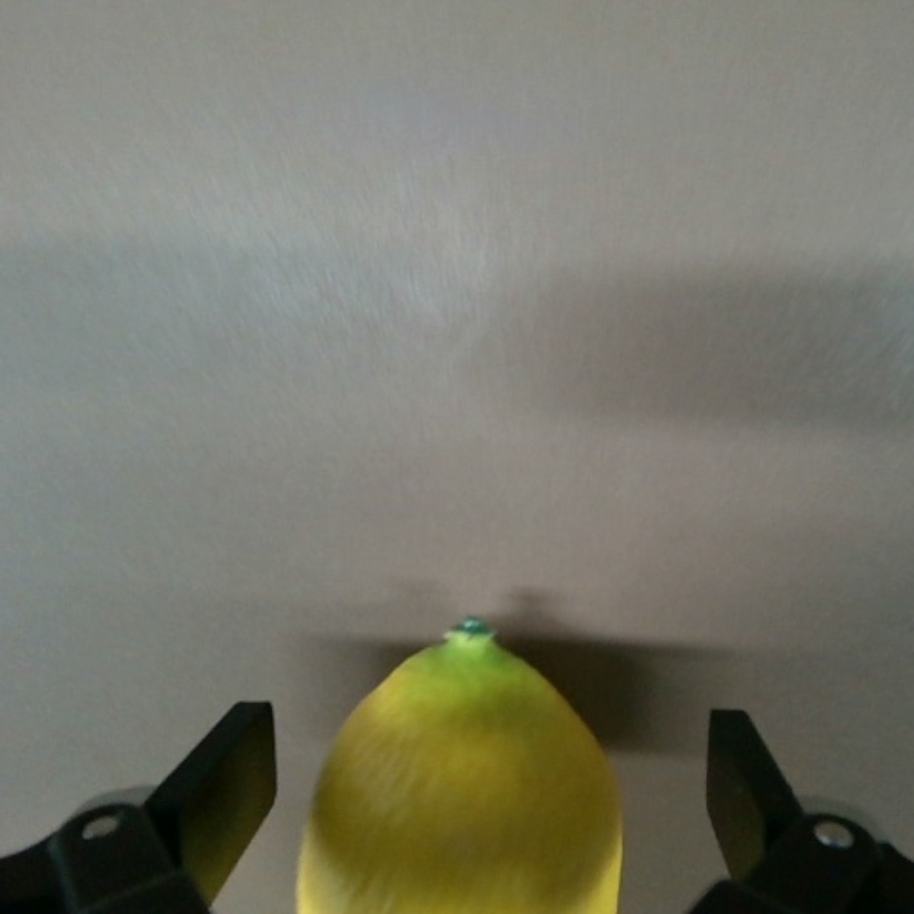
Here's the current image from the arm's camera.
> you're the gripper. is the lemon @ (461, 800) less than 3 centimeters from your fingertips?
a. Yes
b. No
b
